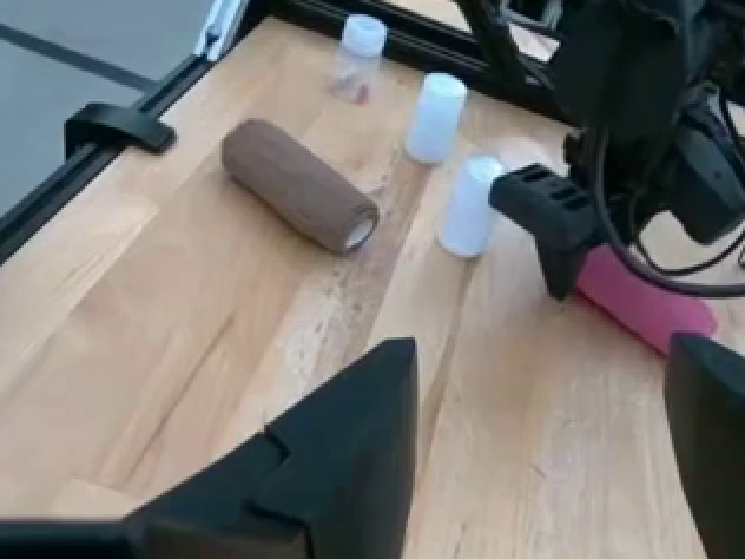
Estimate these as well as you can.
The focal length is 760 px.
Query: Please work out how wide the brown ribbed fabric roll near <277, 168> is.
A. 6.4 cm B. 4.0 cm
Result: B. 4.0 cm
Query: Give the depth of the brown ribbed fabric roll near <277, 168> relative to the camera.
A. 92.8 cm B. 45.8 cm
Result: B. 45.8 cm
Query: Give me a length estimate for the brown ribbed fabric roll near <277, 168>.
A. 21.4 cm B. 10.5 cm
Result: B. 10.5 cm
